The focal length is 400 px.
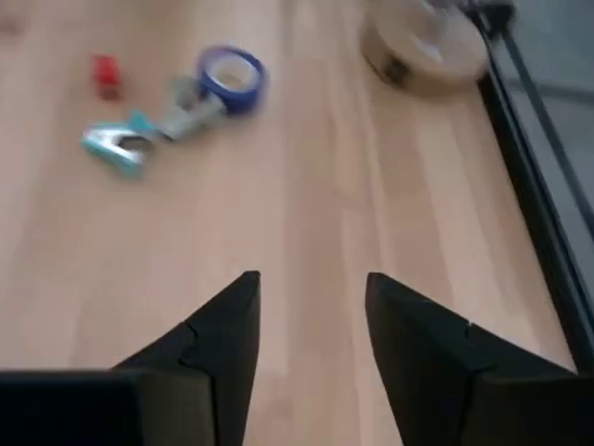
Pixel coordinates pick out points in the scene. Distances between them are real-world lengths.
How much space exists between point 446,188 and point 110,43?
0.34 metres

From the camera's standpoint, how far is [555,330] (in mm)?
345

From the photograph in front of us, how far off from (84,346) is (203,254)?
0.318ft

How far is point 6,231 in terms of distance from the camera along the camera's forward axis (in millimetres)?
264

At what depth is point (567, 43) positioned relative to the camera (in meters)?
2.36

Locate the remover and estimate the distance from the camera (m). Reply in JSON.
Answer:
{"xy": [126, 139], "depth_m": 0.306}

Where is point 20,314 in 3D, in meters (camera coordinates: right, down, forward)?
(-0.174, 0.057, 0.244)

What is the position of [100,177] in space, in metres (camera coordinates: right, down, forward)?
(-0.150, -0.035, 0.300)

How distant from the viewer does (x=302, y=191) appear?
343mm

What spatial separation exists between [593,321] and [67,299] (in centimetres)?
40.8

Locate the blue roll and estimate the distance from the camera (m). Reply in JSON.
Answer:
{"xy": [229, 74], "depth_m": 0.353}

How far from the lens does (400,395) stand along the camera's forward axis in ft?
0.28

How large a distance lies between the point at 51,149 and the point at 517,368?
1.100 feet

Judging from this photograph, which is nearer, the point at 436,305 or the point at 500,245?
the point at 436,305

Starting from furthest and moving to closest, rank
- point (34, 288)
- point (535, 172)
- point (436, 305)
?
point (535, 172) > point (34, 288) > point (436, 305)

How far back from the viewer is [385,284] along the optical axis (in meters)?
0.10

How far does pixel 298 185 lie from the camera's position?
345mm

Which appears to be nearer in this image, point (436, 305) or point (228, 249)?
point (436, 305)

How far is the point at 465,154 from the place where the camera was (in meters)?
0.42
